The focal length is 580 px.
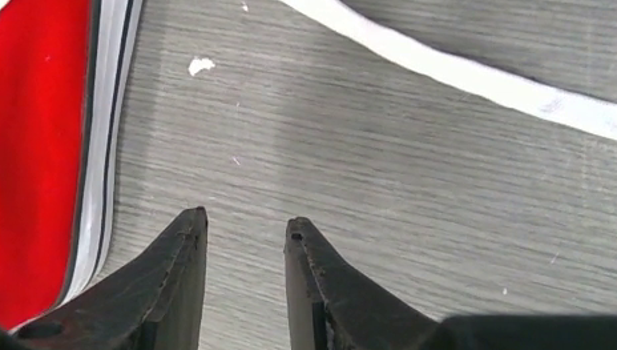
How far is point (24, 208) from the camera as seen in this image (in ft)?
0.619

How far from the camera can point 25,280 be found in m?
0.200

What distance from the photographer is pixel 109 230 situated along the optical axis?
23.5 centimetres

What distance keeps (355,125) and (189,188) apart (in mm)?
71

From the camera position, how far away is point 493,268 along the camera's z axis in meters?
0.204

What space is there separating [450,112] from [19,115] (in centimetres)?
13.9

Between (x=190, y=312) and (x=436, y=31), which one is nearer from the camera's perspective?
(x=190, y=312)

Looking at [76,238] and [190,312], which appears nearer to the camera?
[190,312]

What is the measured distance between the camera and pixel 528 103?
17.9 centimetres

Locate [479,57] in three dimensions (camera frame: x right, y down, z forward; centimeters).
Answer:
(5.2, -3.6, 18.2)

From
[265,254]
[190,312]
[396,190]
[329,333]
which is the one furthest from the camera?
[265,254]

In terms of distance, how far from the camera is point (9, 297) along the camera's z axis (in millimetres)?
198

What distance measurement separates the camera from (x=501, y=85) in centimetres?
17.8

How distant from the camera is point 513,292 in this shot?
0.205 m

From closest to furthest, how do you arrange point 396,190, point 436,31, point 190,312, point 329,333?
point 329,333, point 190,312, point 436,31, point 396,190

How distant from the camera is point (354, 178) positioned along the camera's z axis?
0.205 meters

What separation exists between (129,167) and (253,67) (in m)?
0.069

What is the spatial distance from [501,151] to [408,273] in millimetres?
55

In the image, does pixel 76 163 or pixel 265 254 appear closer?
pixel 76 163

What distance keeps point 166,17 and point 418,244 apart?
121 millimetres

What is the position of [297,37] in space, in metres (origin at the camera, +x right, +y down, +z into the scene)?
(-0.004, -0.046, 0.193)

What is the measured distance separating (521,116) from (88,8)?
0.461 ft

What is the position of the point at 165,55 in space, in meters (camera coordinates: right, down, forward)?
(-0.053, -0.044, 0.207)
